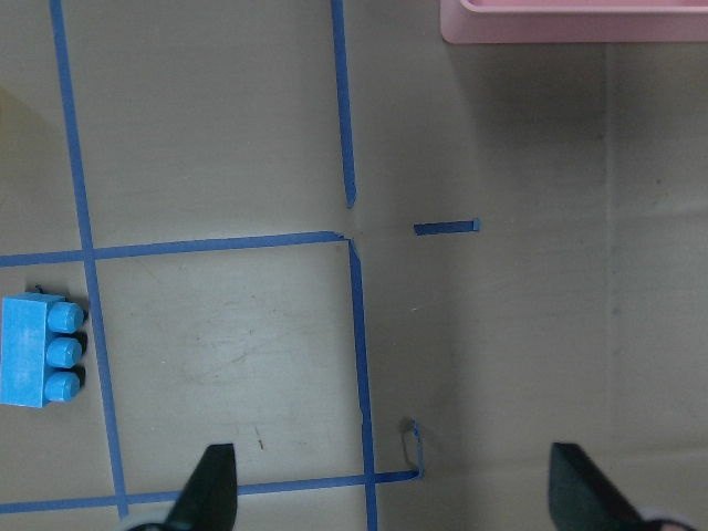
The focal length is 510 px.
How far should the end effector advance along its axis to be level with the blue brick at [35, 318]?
That'd be 27.5 cm.

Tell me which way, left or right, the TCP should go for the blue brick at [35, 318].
Left.

